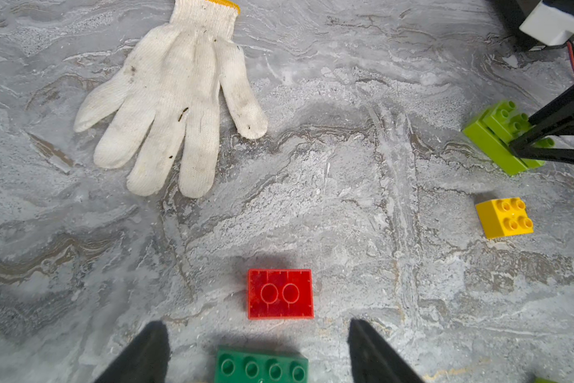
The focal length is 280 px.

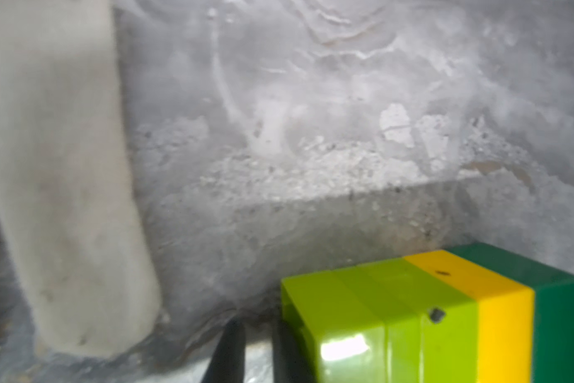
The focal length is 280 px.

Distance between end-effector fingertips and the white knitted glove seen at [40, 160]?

Approximately 3.2 inches.

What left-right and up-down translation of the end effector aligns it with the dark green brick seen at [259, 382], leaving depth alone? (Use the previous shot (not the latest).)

0.0 inches to the left, then 4.3 inches down.

